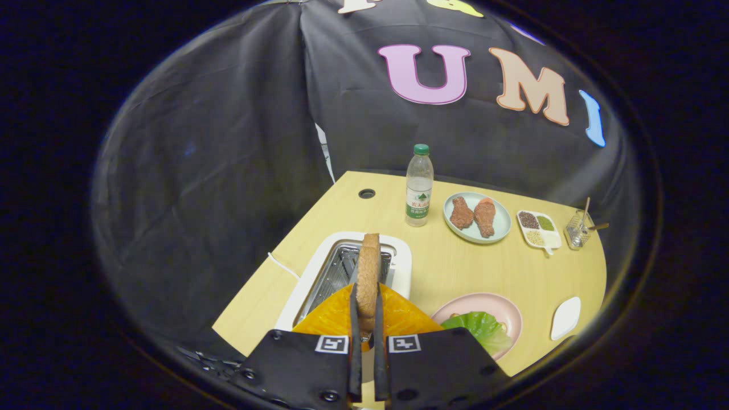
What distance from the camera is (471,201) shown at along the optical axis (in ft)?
1.72

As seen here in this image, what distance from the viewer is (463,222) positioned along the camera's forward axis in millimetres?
444

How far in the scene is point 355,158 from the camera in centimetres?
77.6

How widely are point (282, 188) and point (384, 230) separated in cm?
42.0

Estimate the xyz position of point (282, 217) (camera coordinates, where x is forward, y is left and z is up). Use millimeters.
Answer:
(664, 334, -24)

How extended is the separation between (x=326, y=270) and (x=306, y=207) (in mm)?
587

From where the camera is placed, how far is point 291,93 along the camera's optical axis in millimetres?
509

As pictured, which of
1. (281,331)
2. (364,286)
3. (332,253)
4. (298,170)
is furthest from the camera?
(298,170)

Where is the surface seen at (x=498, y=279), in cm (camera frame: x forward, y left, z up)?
(31.5, -28.4, -16.9)

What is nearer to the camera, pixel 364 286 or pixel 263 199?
pixel 364 286

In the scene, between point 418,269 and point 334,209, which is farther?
point 334,209

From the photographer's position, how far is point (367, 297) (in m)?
0.12

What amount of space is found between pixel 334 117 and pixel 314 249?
0.58 meters

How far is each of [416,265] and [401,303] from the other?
29.5 cm

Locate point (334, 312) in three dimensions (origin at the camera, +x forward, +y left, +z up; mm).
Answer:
(95, 21, -69)

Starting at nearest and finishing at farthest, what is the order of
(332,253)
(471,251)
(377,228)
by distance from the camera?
(332,253), (471,251), (377,228)

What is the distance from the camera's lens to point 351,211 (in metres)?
0.56

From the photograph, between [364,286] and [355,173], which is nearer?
[364,286]

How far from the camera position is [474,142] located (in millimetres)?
571

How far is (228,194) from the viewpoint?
1.507 ft

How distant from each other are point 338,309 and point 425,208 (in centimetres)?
37.6

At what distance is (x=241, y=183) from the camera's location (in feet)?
1.61

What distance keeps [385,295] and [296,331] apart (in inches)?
2.74
